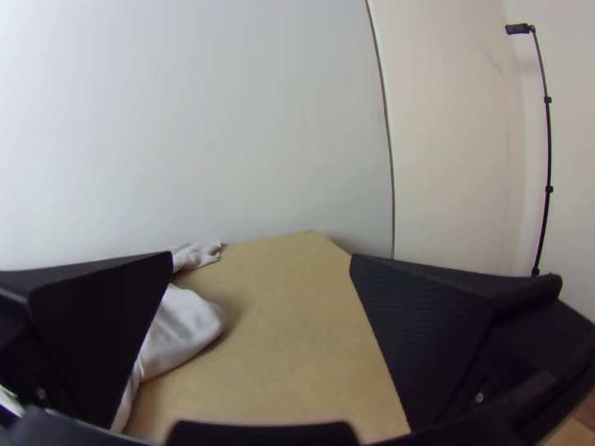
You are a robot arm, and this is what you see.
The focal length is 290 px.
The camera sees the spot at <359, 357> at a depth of 252 millimeters.
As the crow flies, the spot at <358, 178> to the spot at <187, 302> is 503 millimeters.
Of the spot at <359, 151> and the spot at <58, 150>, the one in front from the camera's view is the spot at <58, 150>.
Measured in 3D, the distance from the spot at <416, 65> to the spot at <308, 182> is 444 millimeters.
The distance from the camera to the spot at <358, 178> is 676 millimeters.
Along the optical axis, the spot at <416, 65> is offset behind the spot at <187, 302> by 328 millimeters.
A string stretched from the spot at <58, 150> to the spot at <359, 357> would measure 636 millimeters.
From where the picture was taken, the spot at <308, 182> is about 632 millimeters away.
